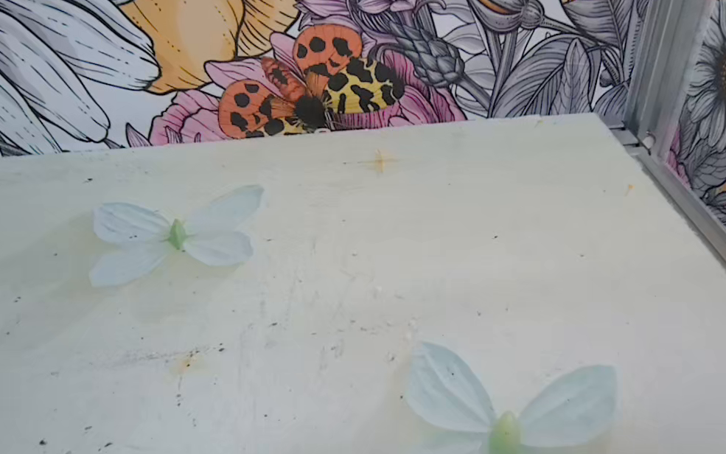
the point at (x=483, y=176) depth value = 0.36 m
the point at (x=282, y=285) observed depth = 0.30 m
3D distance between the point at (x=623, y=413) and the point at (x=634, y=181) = 0.19 m
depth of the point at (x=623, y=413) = 0.20 m
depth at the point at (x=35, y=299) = 0.32 m
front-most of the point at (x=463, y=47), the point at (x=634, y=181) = the point at (x=634, y=181)
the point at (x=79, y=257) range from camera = 0.34 m
